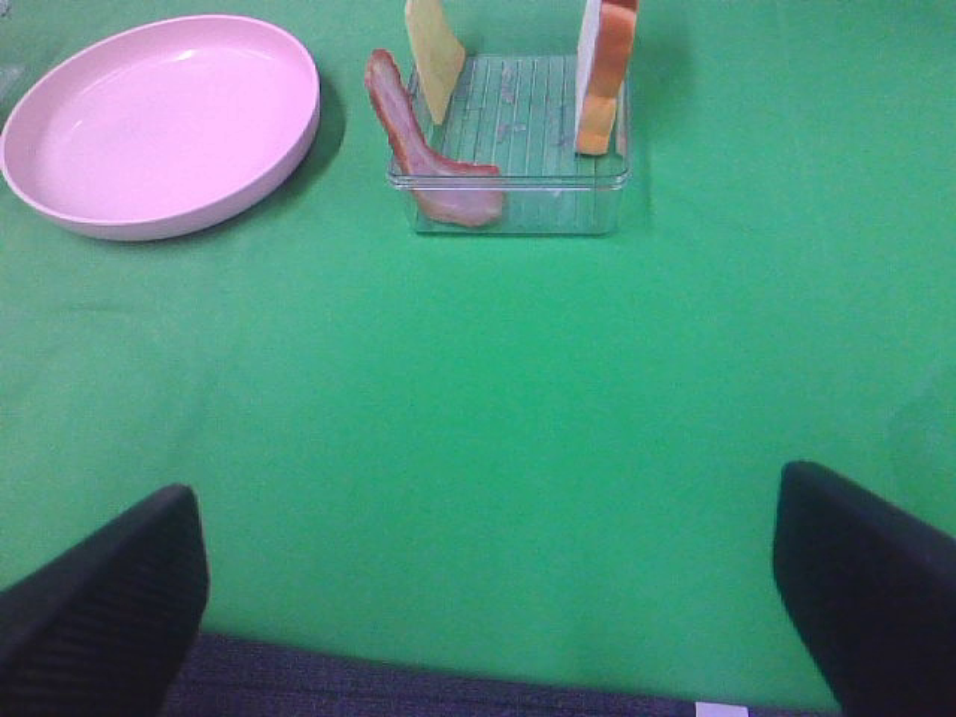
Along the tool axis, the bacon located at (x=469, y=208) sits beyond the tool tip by 32cm.
